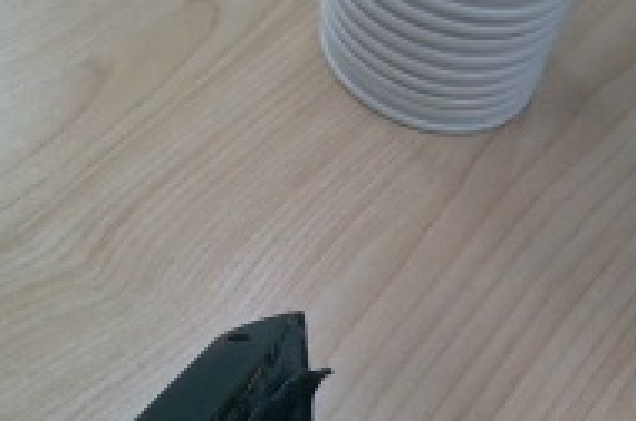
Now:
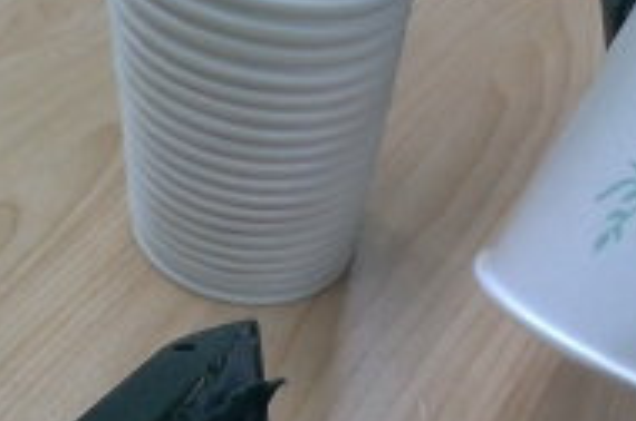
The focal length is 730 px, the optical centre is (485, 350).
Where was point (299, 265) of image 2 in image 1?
[486, 93]
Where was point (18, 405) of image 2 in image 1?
[209, 192]
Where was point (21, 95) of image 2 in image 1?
out of view
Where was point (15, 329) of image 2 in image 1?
[210, 120]
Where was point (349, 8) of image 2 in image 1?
out of view
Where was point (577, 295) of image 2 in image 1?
moved
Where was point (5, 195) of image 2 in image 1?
out of view
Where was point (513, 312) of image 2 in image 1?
moved
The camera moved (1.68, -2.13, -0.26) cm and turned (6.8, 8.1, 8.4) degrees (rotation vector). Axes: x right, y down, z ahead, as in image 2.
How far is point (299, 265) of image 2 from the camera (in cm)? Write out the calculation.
Match in image 1: (486, 93)
Lens distortion: small
Without the rotation = (486, 93) rotated by (-6.8, -8.1, -8.4) degrees = (353, 194)
Parallax in y = 194 - 265 = -71 px
Pixels from centre = 194 - 350 = -156 px
Depth = (focal length * move down - pixels from centre * move ahead) / parallax = (730 * (-2.13) - (-156) * (-0.26)) / (-71) = (-1554.9 - 40.56) / (-71) = -1595.46 / (-71) = 22.5 cm
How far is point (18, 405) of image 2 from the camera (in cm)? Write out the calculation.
Match in image 1: (209, 192)
Lens distortion: small
Without the rotation = (209, 192) rotated by (-6.8, -8.1, -8.4) degrees = (74, 325)
Parallax in y = 325 - 405 = -80 px
Pixels from centre = 325 - 350 = -25 px
Depth = (focal length * move down - pixels from centre * move ahead) / parallax = (730 * (-2.13) - (-25) * (-0.26)) / (-80) = (-1554.9 - 6.5) / (-80) = -1561.4 / (-80) = 19.5 cm
